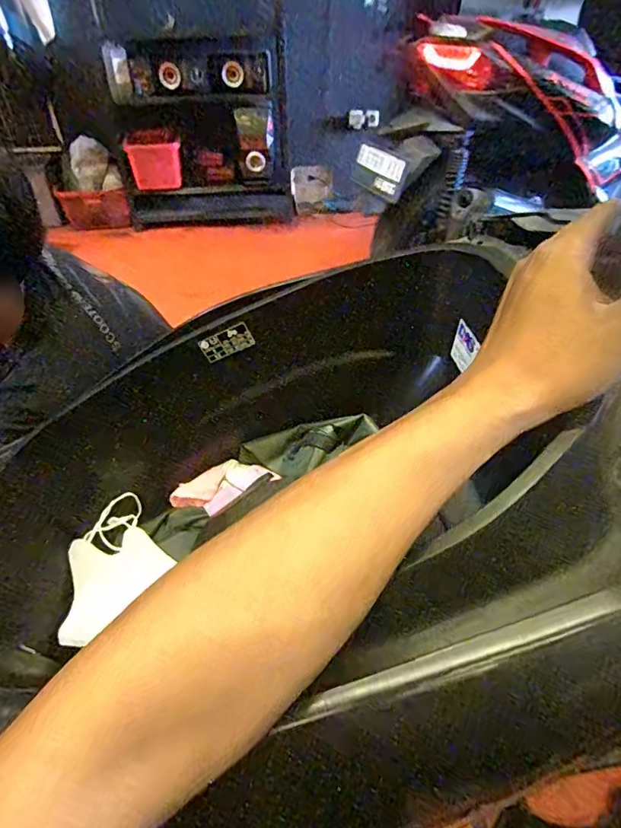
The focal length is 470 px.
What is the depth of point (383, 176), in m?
1.489
